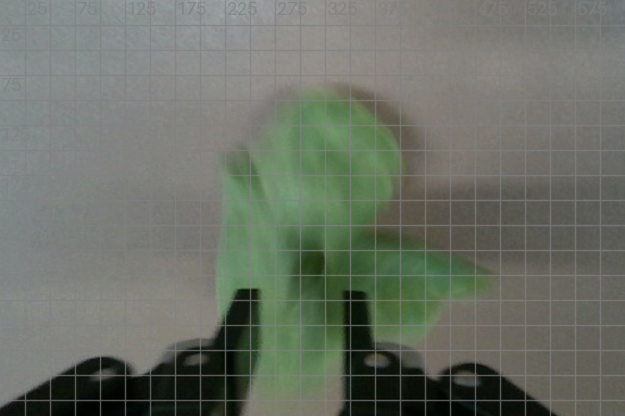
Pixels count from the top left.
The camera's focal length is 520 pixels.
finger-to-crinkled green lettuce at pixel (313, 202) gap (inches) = 2.2
